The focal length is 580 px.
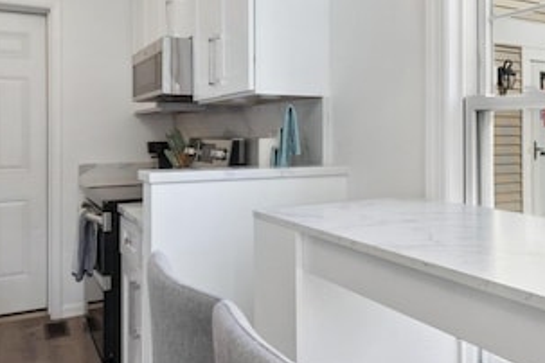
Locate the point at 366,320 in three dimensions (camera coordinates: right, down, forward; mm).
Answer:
(240, 345, 1498)

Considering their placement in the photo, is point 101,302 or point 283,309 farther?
point 101,302

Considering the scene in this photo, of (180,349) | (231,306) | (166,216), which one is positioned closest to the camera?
(231,306)

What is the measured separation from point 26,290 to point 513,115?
12.2 feet

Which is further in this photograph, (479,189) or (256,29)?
(256,29)

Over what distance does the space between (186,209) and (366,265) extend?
0.99 meters

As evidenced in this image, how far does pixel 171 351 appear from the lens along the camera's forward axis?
108cm

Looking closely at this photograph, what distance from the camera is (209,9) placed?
255 cm

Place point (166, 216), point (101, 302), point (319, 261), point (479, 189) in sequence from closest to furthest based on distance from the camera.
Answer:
1. point (319, 261)
2. point (479, 189)
3. point (166, 216)
4. point (101, 302)

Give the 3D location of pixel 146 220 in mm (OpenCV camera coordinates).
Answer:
(-386, 114, 2004)

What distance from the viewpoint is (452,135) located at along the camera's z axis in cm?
163

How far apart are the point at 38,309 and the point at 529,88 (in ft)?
12.6

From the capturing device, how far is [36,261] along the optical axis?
4378mm

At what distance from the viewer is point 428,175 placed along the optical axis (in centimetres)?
170

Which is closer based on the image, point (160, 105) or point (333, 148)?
point (333, 148)

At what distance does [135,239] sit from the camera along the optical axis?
95.3 inches

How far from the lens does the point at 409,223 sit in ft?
4.30

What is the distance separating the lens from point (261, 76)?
7.08 feet

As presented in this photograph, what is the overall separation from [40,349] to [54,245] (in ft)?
2.61

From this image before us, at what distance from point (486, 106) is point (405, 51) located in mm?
351

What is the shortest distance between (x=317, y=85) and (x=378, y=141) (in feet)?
1.38

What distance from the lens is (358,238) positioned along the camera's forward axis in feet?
3.81

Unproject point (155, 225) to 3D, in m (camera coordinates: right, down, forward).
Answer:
(-0.35, 0.13, 1.98)
